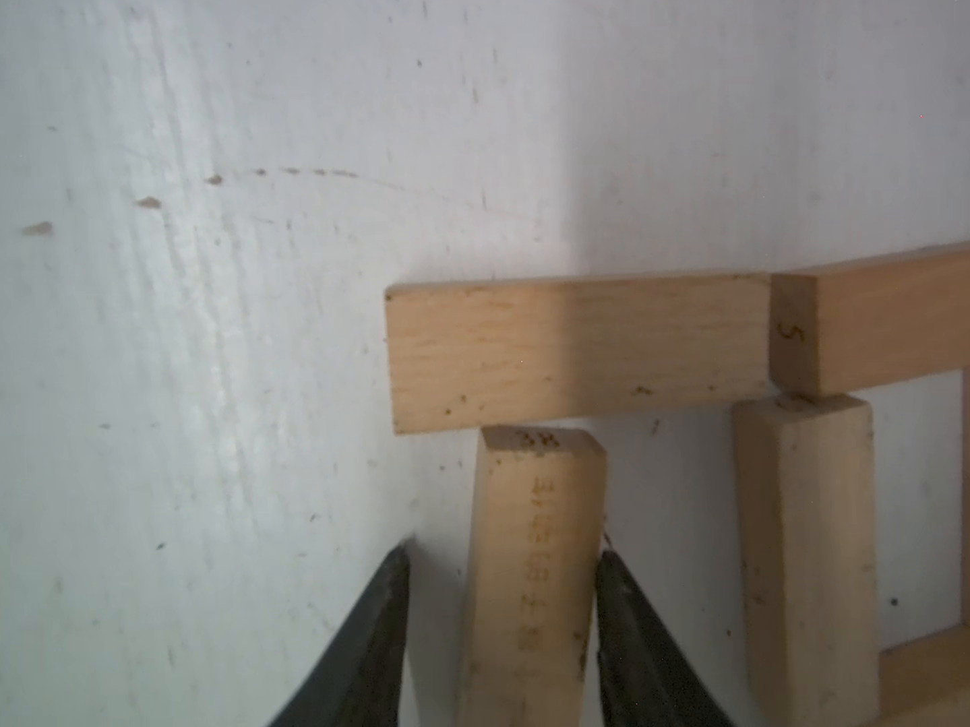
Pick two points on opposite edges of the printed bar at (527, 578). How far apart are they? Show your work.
Physical size: about 2.5 cm
Edge pixels: (467, 574), (594, 584)
Apparent size = sqrt((594 - 467)^2 + (584 - 574)^2) = 127 px
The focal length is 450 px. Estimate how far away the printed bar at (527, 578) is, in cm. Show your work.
Distance = focal length * physical size / apparent size = 450 * 2.5 / 127 = 8.9 cm
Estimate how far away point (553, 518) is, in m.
0.086
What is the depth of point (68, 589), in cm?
8.7
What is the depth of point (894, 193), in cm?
10.9
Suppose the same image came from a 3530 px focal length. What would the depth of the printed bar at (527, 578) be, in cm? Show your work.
Distance = focal length * physical size / apparent size = 3530 * 2.5 / 127 = 69.5 cm
